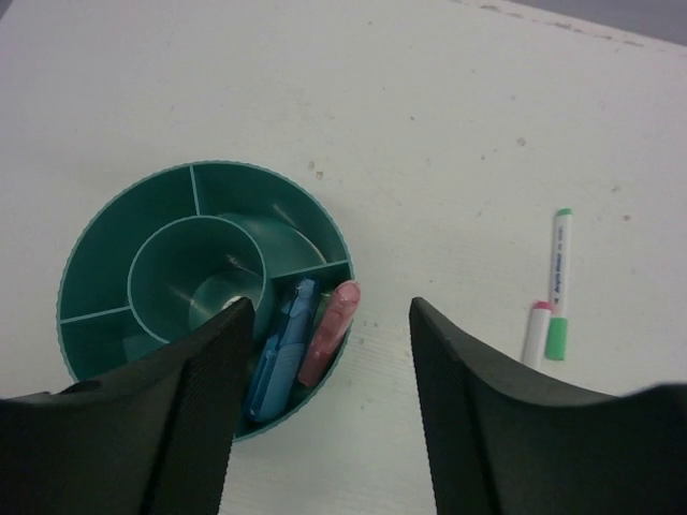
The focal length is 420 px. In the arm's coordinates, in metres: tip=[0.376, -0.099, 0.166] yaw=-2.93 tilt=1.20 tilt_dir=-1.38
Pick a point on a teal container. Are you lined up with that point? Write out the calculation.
Teal container: pixel (108, 231)
Going straight down, the gripper lands at: (324, 354)
Error right in the picture ≈ -0.122 m
Error up in the picture ≈ 0.069 m
Picture right, in the arm's axes = (cos(yaw), sin(yaw)) = (cos(-2.93), sin(-2.93)) = (-0.978, -0.210)
Picture up, in the arm's axes = (-sin(yaw), cos(yaw)) = (0.210, -0.978)
Move = error right · picture right + error up · picture up = -0.122 · (-0.978, -0.210) + 0.069 · (0.210, -0.978) = (0.134, -0.042) m
New position = tip + move = (0.376, -0.099) + (0.134, -0.042) = (0.510, -0.141) m
Distance to move = √(0.134² + (-0.042)²) = 0.140 m
Lined up (within 0.02 m)? 0.140 ≥ 0.02, so no
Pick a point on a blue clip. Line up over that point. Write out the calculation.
Blue clip: pixel (281, 349)
Going straight down, the gripper lands at: (324, 354)
Error right in the picture ≈ -0.022 m
Error up in the picture ≈ 0.006 m
Picture right, in the arm's axes = (cos(yaw), sin(yaw)) = (cos(-2.93), sin(-2.93)) = (-0.978, -0.210)
Picture up, in the arm's axes = (-sin(yaw), cos(yaw)) = (0.210, -0.978)
Move = error right · picture right + error up · picture up = -0.022 · (-0.978, -0.210) + 0.006 · (0.210, -0.978) = (0.023, -0.001) m
New position = tip + move = (0.376, -0.099) + (0.023, -0.001) = (0.399, -0.100) m
Distance to move = √(0.023² + (-0.001)²) = 0.023 m
Lined up already (within 0.02 m)? 0.023 ≥ 0.02, so no
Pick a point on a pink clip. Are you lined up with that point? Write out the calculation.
Pink clip: pixel (331, 330)
Going straight down, the gripper lands at: (324, 354)
Error right in the picture ≈ 0.003 m
Error up in the picture ≈ 0.010 m
Picture right, in the arm's axes = (cos(yaw), sin(yaw)) = (cos(-2.93), sin(-2.93)) = (-0.978, -0.210)
Picture up, in the arm's axes = (-sin(yaw), cos(yaw)) = (0.210, -0.978)
Move = error right · picture right + error up · picture up = 0.003 · (-0.978, -0.210) + 0.010 · (0.210, -0.978) = (-0.001, -0.010) m
New position = tip + move = (0.376, -0.099) + (-0.001, -0.010) = (0.375, -0.109) m
Distance to move = √((-0.001)² + (-0.010)²) = 0.010 m
Lined up (within 0.02 m)? 0.010 < 0.02, so yes
